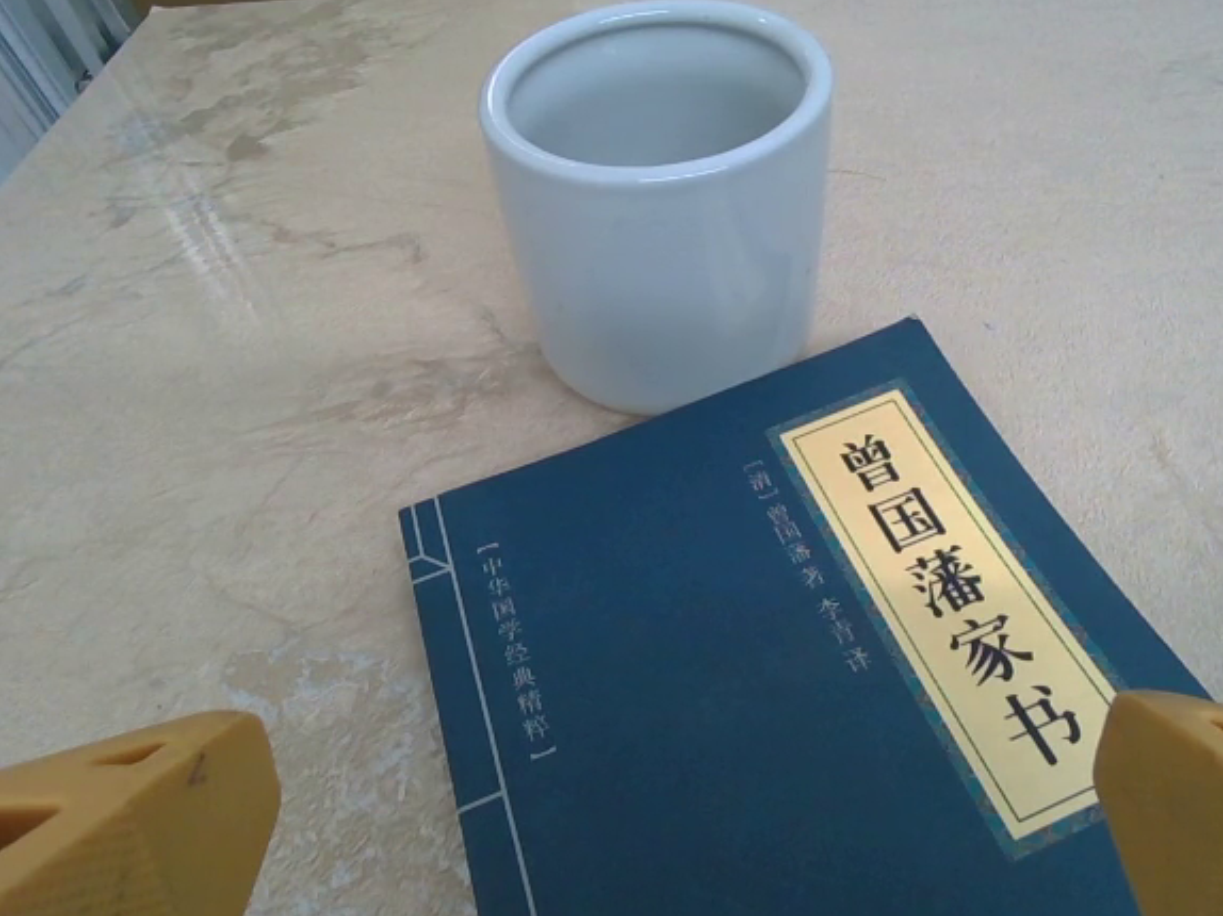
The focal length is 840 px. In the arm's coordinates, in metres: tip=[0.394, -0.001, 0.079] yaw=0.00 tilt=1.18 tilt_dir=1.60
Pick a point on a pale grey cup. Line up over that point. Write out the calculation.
Pale grey cup: pixel (657, 197)
Spot straight below the gripper: (708, 878)
Gap right in the picture ≈ -0.006 m
Gap up in the picture ≈ 0.103 m
Picture right, in the arm's axes = (cos(yaw), sin(yaw)) = (cos(0.00), sin(0.00)) = (1.000, 0.000)
Picture up, in the arm's axes = (-sin(yaw), cos(yaw)) = (0.000, 1.000)
Move = gap right × picture right + gap up × picture up = -0.006 × (1.000, 0.000) + 0.103 × (0.000, 1.000) = (-0.006, 0.103) m
Goal = tip + move = (0.394, -0.001) + (-0.006, 0.103) = (0.388, 0.102) m
Length of the move = √((-0.006)² + 0.103²) = 0.103 m
Lined up already (within 0.02 m)? 0.103 ≥ 0.02, so no
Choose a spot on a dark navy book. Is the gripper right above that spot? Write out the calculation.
Dark navy book: pixel (740, 718)
Spot straight below the gripper: (708, 878)
Gap right in the picture ≈ 0.006 m
Gap up in the picture ≈ 0.026 m
Picture right, in the arm's axes = (cos(yaw), sin(yaw)) = (cos(0.00), sin(0.00)) = (1.000, 0.000)
Picture up, in the arm's axes = (-sin(yaw), cos(yaw)) = (0.000, 1.000)
Move = gap right × picture right + gap up × picture up = 0.006 × (1.000, 0.000) + 0.026 × (0.000, 1.000) = (0.006, 0.026) m
Goal = tip + move = (0.394, -0.001) + (0.006, 0.026) = (0.400, 0.025) m
Length of the move = √(0.006² + 0.026²) = 0.027 m
Lined up (within 0.02 m)? 0.027 ≥ 0.02, so no
